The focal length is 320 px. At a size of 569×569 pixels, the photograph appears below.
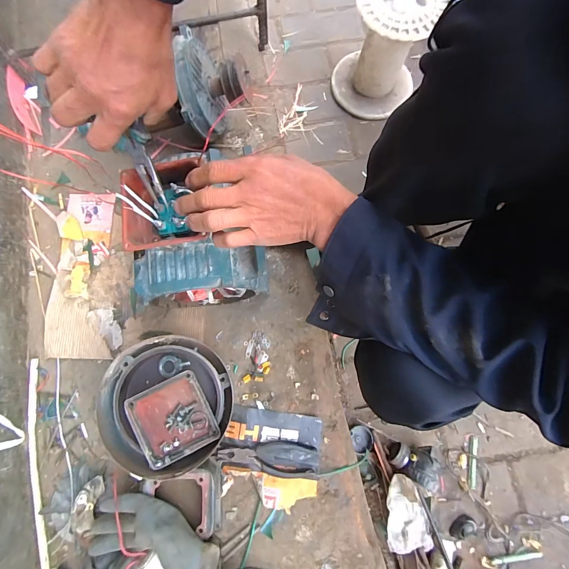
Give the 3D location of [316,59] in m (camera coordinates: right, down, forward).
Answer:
(0.090, -0.656, 0.949)

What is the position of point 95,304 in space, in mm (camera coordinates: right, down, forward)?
(-345, 36, 567)

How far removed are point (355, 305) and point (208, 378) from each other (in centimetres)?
29.7

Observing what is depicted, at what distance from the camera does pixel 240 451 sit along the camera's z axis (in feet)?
1.75

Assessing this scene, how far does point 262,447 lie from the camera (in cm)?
54.1

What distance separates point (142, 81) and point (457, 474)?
2.921ft

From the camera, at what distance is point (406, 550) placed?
0.65 metres

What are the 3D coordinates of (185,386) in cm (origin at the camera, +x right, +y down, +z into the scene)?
(-15.3, 15.6, 48.4)

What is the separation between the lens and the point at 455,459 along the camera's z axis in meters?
0.73

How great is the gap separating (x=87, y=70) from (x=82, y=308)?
1.365 feet

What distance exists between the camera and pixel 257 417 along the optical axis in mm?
556

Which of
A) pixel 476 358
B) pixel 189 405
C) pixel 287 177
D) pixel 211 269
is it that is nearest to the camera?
pixel 476 358

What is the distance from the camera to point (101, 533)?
46.2 centimetres

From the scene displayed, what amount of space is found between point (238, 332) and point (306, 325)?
0.13 metres

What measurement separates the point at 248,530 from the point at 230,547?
0.04m

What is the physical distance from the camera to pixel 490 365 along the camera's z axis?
0.856 feet

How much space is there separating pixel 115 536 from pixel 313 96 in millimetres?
1061

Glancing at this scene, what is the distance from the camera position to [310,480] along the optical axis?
552 millimetres

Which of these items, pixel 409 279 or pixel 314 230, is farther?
pixel 314 230

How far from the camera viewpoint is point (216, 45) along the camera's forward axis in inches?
24.94

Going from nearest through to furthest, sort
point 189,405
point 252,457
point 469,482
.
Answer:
1. point 189,405
2. point 252,457
3. point 469,482

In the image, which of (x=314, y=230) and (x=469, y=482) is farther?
(x=469, y=482)
